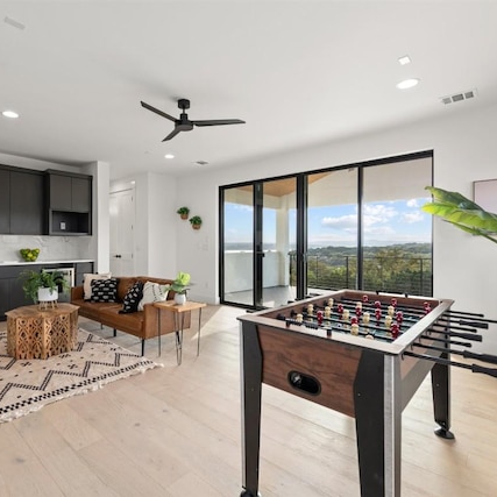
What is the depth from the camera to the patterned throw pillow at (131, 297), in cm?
394.3
